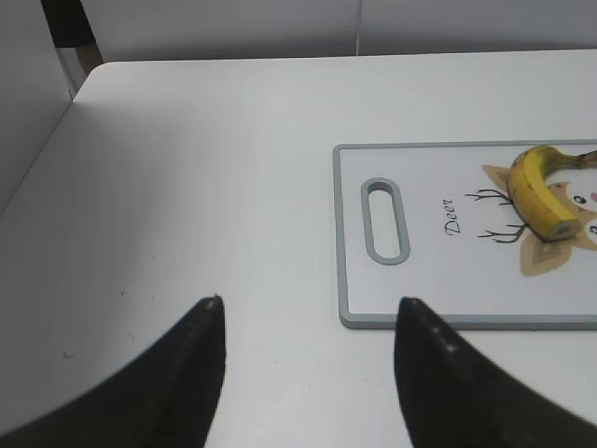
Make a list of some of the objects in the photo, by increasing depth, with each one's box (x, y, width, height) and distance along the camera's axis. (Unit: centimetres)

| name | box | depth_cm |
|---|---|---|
| white cutting board | [334, 141, 263, 188] | 41.4 |
| yellow banana | [507, 146, 90, 95] | 42.9 |

